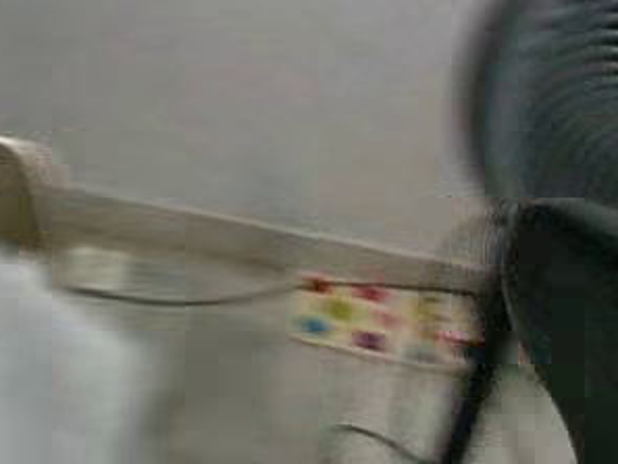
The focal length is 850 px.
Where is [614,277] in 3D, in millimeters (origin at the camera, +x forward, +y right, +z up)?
(86, 29, -4)

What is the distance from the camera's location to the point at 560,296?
97mm

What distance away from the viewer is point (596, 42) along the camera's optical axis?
533 mm

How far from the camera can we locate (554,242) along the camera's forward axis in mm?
98

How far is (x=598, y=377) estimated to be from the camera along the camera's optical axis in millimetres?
89

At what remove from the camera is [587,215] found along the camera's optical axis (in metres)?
0.096

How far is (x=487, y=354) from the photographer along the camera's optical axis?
764 millimetres

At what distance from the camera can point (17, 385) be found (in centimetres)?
18.8

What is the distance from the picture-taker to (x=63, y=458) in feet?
0.610

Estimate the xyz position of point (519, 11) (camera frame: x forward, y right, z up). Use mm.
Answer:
(536, 129, 137)

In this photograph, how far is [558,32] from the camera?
0.527 metres

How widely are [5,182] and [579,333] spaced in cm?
22.7

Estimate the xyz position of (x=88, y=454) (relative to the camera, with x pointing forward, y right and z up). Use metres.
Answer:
(0.192, -0.050, -0.050)
